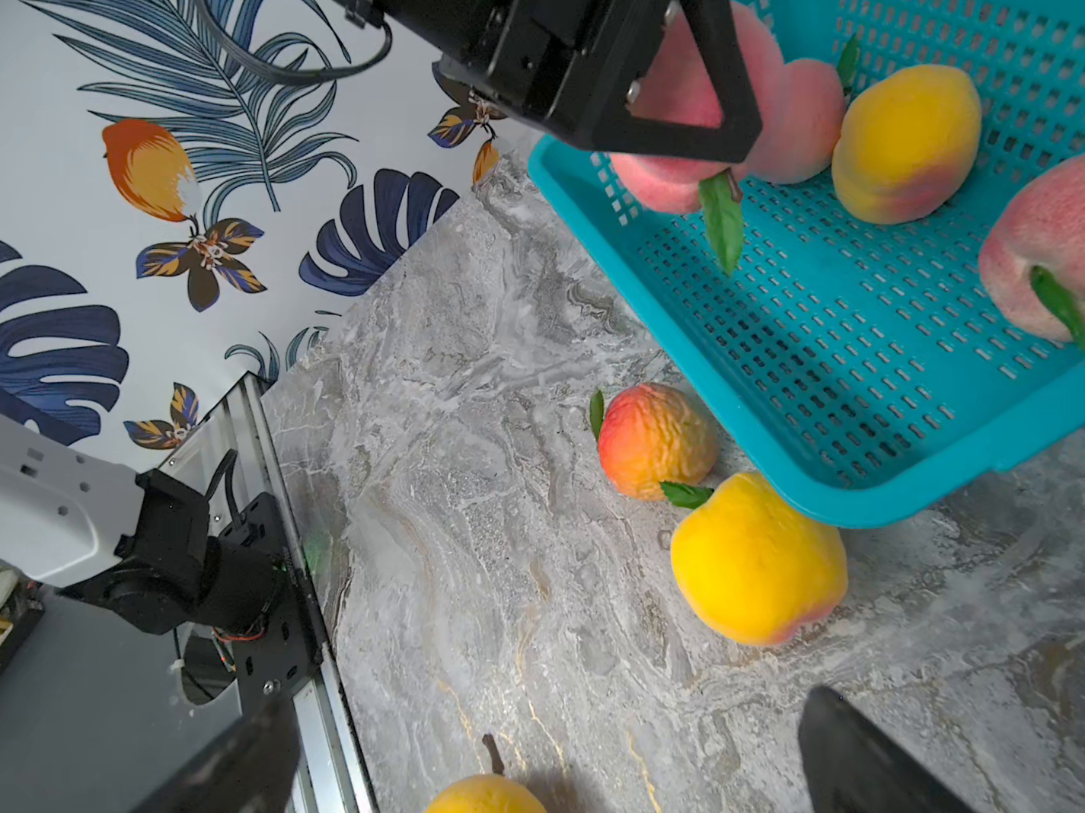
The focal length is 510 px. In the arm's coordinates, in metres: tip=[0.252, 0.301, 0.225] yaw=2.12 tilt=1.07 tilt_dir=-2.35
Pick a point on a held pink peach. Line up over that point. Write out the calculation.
Held pink peach: at (665, 185)
Where the gripper would land: (723, 755)
Gap right in the picture ≈ 0.030 m, ignoring height (the point only appears left of the landing spot because of the viewpoint)
Gap up in the picture ≈ 0.193 m
Picture right, in the arm's axes = (cos(yaw), sin(yaw)) = (cos(2.12), sin(2.12)) = (-0.522, 0.853)
Picture up, in the arm's axes = (-sin(yaw), cos(yaw)) = (-0.853, -0.522)
Move = gap right * picture right + gap up * picture up = 0.030 * (-0.522, 0.853) + 0.193 * (-0.853, -0.522) = (-0.180, -0.075) m
Goal = tip + move = (0.252, 0.301) + (-0.180, -0.075) = (0.072, 0.226) m
Distance to move = sqrt((-0.180)^2 + (-0.075)^2) = 0.195 m
Lined up already (within 0.02 m)? 0.195 >= 0.02, so no
